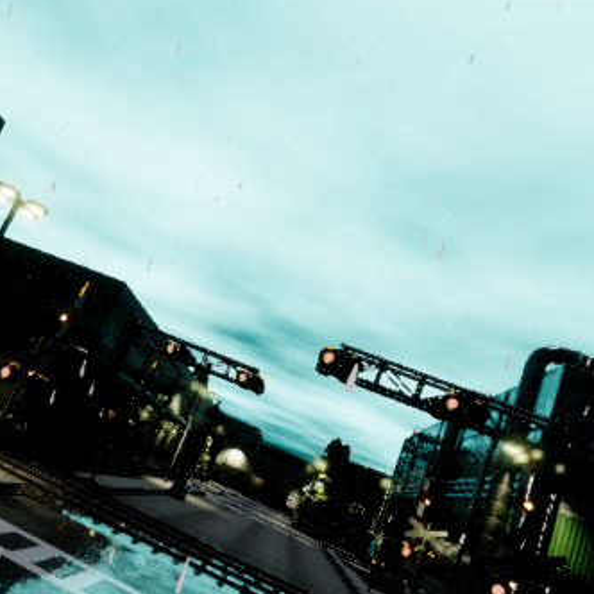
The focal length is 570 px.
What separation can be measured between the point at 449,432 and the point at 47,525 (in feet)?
110

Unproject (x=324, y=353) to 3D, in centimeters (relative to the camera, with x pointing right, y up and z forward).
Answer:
(78, -203, 1997)

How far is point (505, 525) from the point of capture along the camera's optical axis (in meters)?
31.2

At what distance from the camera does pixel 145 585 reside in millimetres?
15254

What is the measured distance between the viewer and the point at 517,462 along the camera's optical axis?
30695 millimetres

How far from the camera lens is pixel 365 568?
63.9 m

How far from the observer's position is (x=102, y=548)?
676 inches

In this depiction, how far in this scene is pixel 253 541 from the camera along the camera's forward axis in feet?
133

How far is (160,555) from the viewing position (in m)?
19.5

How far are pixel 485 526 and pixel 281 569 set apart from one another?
1109 centimetres

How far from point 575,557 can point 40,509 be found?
78.8 ft

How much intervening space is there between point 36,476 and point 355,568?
42.6 meters

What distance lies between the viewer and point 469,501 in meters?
37.5

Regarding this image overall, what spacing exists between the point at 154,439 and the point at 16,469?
1226 inches

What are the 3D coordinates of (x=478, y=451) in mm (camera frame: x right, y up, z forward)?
(11700, -10598, 40890)

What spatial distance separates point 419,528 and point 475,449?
14224mm

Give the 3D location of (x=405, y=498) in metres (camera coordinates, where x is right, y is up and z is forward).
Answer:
(9.93, -19.83, 57.79)

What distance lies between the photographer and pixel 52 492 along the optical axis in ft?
66.1
